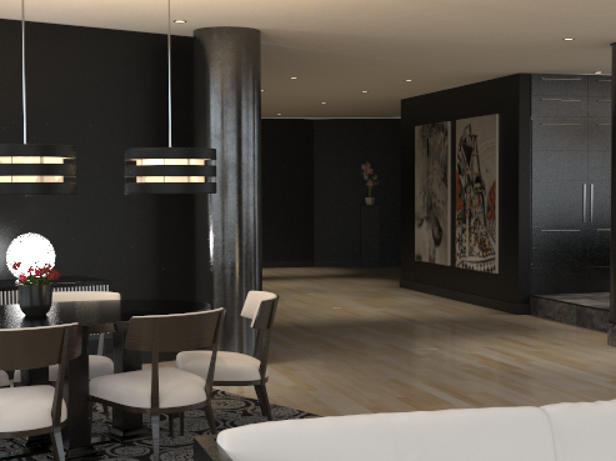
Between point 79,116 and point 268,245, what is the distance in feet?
38.0

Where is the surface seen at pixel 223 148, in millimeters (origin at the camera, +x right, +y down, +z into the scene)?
(-680, -658, 8816)

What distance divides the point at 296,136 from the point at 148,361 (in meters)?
11.5

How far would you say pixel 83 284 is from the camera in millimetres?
8104

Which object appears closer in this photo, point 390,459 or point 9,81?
point 390,459

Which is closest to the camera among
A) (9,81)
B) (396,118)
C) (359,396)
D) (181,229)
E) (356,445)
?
(356,445)

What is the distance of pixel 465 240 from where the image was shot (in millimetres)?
13821

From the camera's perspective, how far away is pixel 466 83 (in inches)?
537

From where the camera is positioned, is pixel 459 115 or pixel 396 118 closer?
pixel 459 115

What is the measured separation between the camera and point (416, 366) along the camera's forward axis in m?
8.92

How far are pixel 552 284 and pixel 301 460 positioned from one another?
1006cm

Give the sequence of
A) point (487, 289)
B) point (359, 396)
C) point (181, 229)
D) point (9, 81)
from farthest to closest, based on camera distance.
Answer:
point (487, 289) → point (181, 229) → point (9, 81) → point (359, 396)

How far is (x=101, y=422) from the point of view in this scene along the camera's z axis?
6.72 meters

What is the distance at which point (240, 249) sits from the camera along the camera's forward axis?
8.87m

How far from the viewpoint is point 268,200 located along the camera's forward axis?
20135 mm

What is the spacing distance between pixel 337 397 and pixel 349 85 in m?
6.95

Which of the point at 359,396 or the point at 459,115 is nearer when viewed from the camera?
the point at 359,396

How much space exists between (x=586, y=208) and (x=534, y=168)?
81cm

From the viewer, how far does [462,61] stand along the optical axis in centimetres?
1135

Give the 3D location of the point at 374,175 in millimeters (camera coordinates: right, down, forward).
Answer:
(1219, -1011, 20344)

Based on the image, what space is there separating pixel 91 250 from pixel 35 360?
3.74m

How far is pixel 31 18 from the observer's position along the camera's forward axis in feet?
27.2

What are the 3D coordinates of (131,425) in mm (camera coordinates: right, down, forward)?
(-1003, 1110, 6262)
